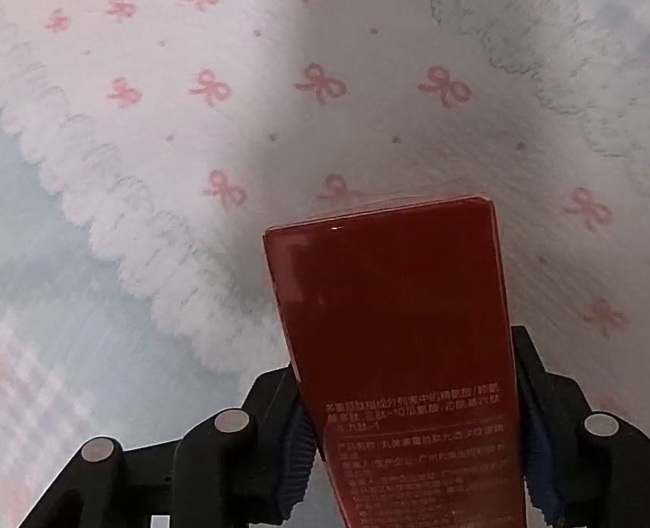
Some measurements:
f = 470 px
**Question:** How far into the scene is the point at column 587, row 227, counting from the camera?
**Answer:** 5 inches.

**Question:** Estimate how far from the lens the point at column 204, row 374 is.
**Answer:** 7 inches.

**Question:** Which lies at the greater depth: the point at column 211, row 171 or the point at column 159, row 461?
**Answer:** The point at column 211, row 171.

**Question:** distance camera the point at column 98, row 104
**Answer:** 7 inches.

**Question:** Am I right that the point at column 440, row 460 is closer to the camera than the point at column 42, row 340, or not? (yes/no)
**Answer:** Yes.

**Question:** What is the distance between the point at column 42, row 340 and the point at column 440, row 460, measured point to point?
**Answer:** 7 inches.

